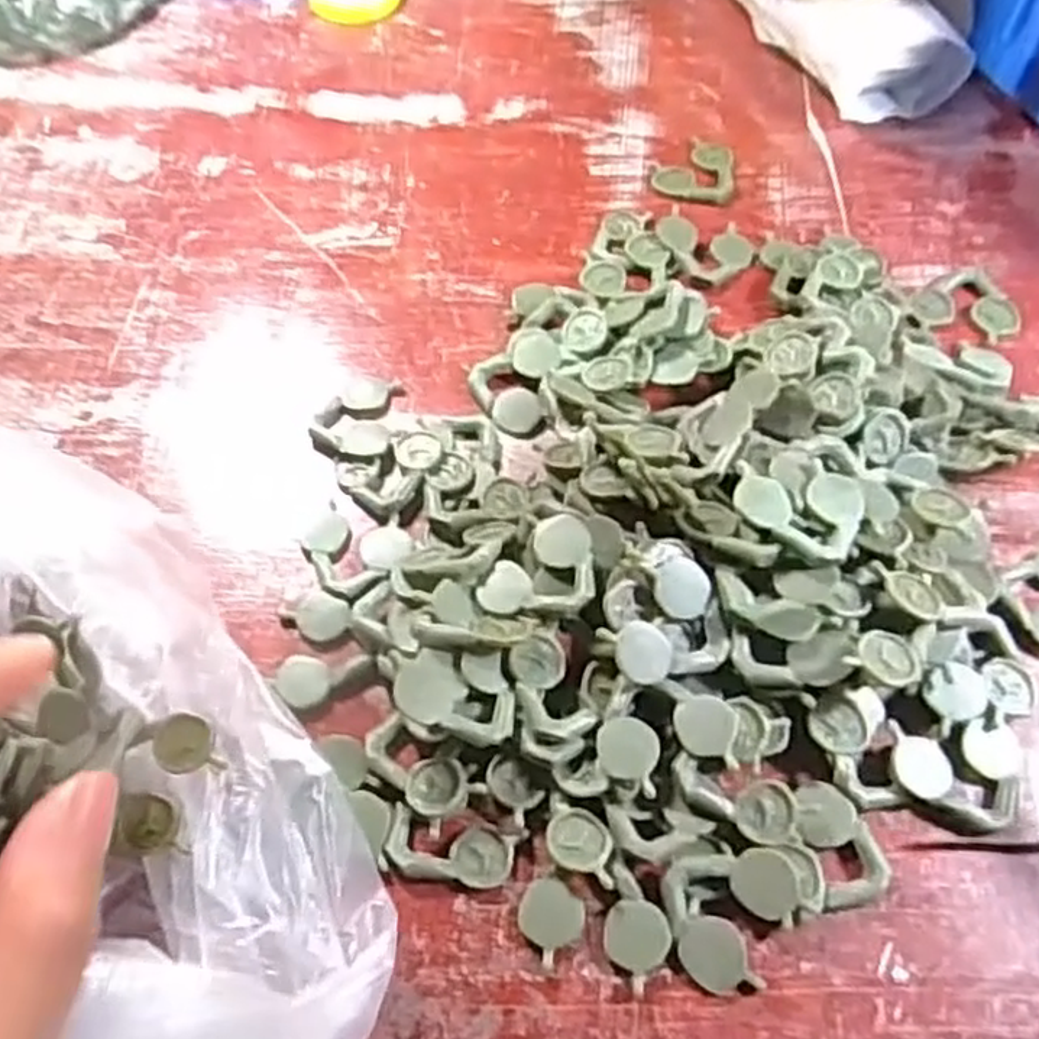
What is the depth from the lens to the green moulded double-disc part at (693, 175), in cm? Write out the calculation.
Opposite edges: (647, 175), (736, 175)
Actual size parallel to the image plane ≈ 3.4 cm
Apparent size = 736 - 647 = 89 px
Focal length ≈ 940 px
Depth = focal length · actual size / apparent size = 940 · 3.4 / 89 = 35.9 cm
